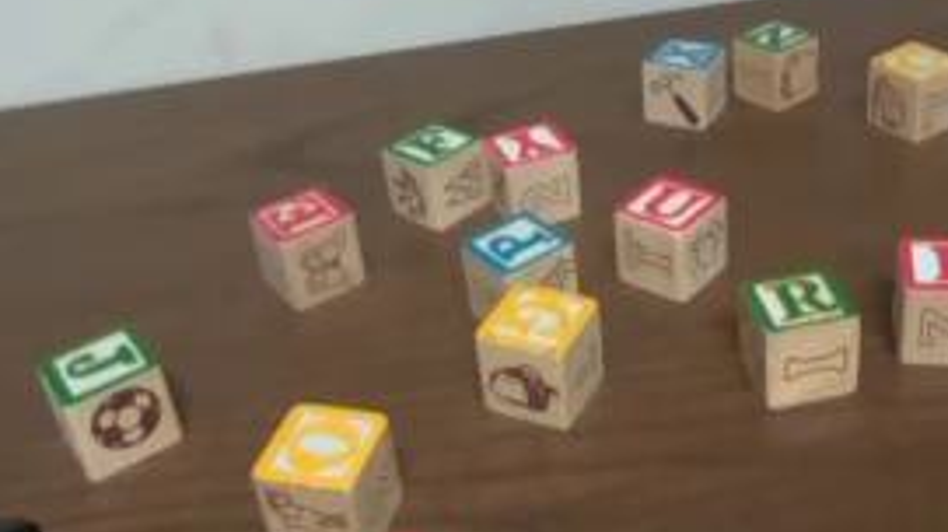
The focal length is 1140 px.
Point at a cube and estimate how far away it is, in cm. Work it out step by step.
Position in the image: (106, 390)
Opposite edges: (86, 345), (139, 460)
Size in pixels = √((139 - 86)² + (460 - 345)²) = 127 px
True size ≈ 3.9 cm
Distance from the camera = focal length × true size / size in pixels = 1140 × 3.9 / 127 = 35.0 cm
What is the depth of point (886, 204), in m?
0.448
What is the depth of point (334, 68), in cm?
59.6
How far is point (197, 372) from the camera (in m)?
0.389
